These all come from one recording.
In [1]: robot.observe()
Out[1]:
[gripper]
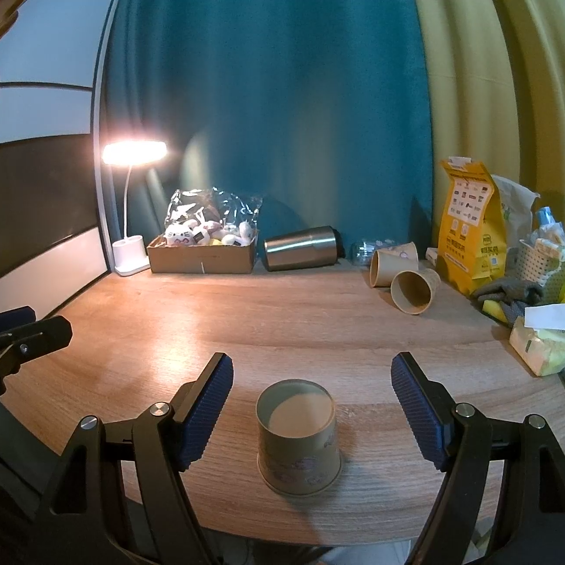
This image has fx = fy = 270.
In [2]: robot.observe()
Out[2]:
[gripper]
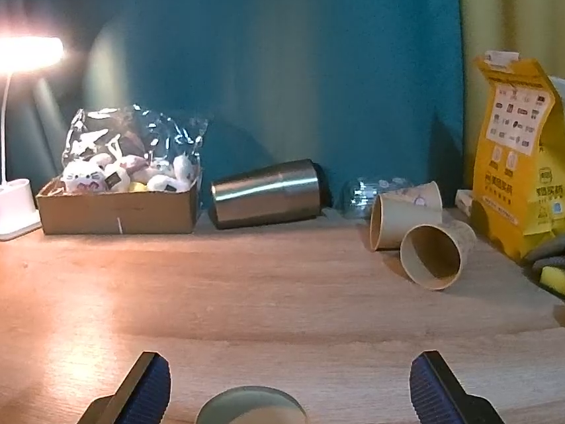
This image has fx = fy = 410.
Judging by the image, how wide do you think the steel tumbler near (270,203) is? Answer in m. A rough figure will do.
0.08
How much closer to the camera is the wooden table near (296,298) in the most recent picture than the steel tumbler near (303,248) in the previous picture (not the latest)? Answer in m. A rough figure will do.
0.14
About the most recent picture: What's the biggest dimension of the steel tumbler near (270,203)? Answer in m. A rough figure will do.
0.16
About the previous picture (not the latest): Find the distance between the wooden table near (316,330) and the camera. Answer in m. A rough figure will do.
0.39
